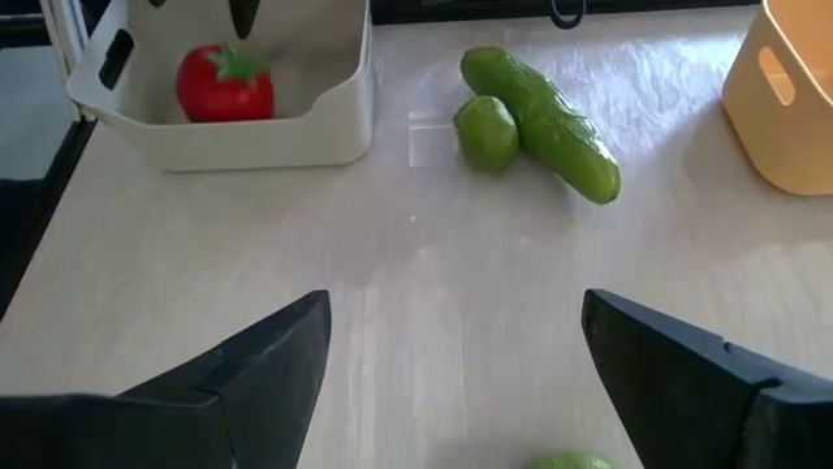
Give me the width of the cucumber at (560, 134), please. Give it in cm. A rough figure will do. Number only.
4

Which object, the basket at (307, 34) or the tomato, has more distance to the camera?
basket

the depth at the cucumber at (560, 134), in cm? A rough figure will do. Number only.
29

